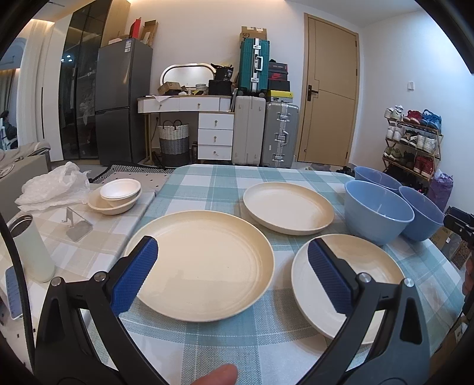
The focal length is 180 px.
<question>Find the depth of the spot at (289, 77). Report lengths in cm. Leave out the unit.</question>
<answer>190.2</answer>
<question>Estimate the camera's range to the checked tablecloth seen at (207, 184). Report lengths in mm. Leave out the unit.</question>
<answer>477</answer>
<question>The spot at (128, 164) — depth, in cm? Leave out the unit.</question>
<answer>176.1</answer>
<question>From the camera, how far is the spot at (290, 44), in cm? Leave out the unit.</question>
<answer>169.7</answer>
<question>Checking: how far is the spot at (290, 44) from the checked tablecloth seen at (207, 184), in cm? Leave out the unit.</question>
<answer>229.7</answer>
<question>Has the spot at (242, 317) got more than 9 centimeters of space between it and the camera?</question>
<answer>yep</answer>
